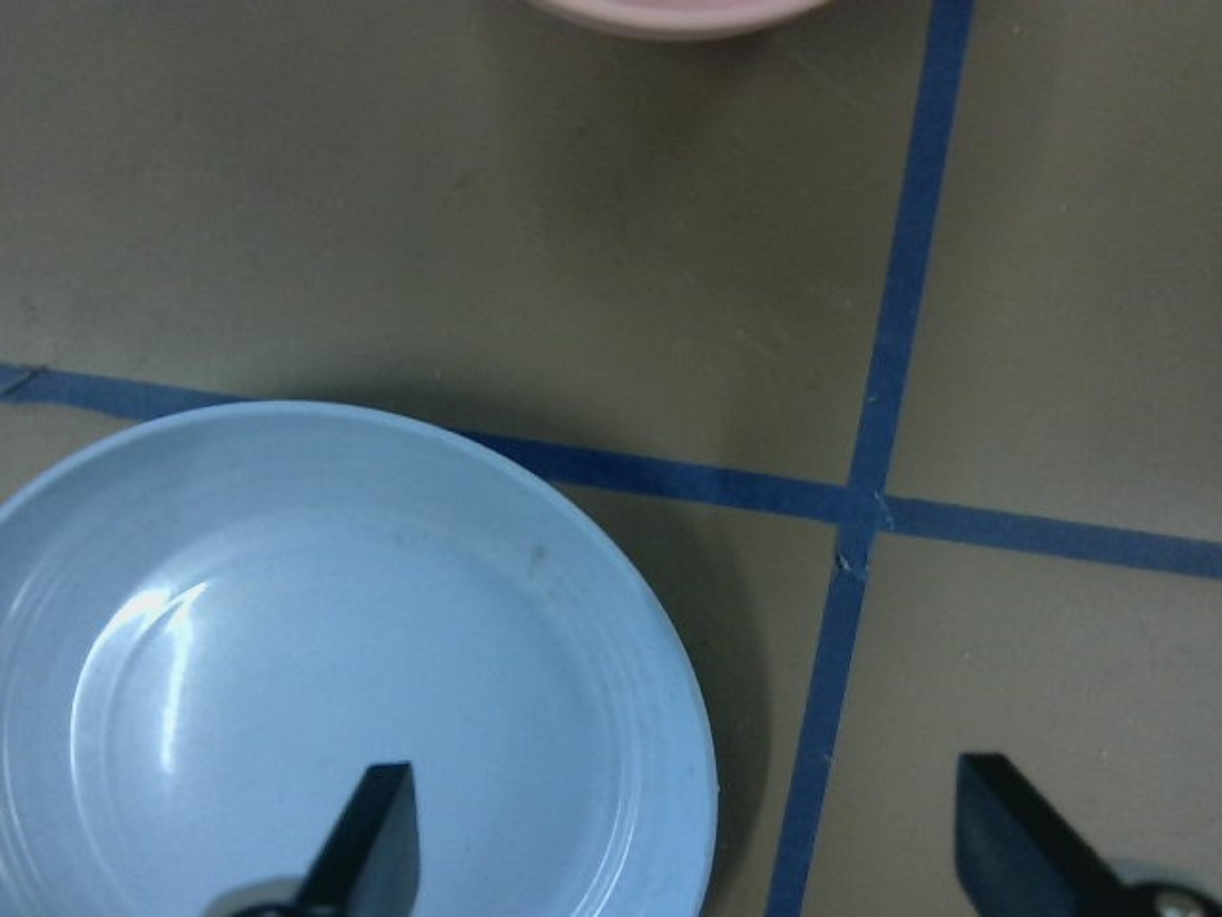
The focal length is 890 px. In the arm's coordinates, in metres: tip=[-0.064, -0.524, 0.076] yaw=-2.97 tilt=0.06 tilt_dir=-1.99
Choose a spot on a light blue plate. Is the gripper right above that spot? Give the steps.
Light blue plate: at (327, 671)
Going straight down, the gripper lands at: (655, 676)
Gap right in the picture ≈ -0.084 m
Gap up in the picture ≈ -0.001 m
Picture right, in the arm's axes = (cos(yaw), sin(yaw)) = (cos(-2.97), sin(-2.97)) = (-0.985, -0.171)
Picture up, in the arm's axes = (-sin(yaw), cos(yaw)) = (0.171, -0.985)
Move = gap right × picture right + gap up × picture up = -0.084 × (-0.985, -0.171) + (-0.001) × (0.171, -0.985) = (0.083, 0.015) m
Target = tip + move = (-0.064, -0.524) + (0.083, 0.015) = (0.019, -0.509) m
Distance to move = √(0.083² + 0.015²) = 0.084 m
Lined up (within 0.02 m)? 0.084 ≥ 0.02, so no
